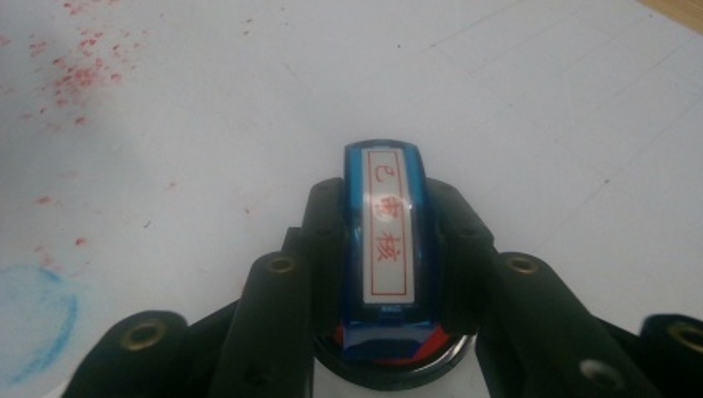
I'd like to know which is nearer the camera: the blue stamp seen at <387, 241> or pixel <531, 98>. the blue stamp seen at <387, 241>
In this photo, does pixel <87, 88> lie less than 30 cm from the point the shot was taken from? yes
Could you tell me how far apart the blue stamp seen at <387, 241> and pixel <531, 98> really are? 15.7 cm
Estimate how far from the lens pixel <614, 163> is. 17.7 cm
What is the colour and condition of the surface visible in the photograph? White, with red and blue marks
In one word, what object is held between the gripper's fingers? Stamp
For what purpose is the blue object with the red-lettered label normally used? Marking documents with ink
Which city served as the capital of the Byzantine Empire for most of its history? Constantinople served as the capital of the Byzantine Empire for most of its history.
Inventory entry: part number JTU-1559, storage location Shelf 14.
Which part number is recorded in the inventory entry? JTU-1559
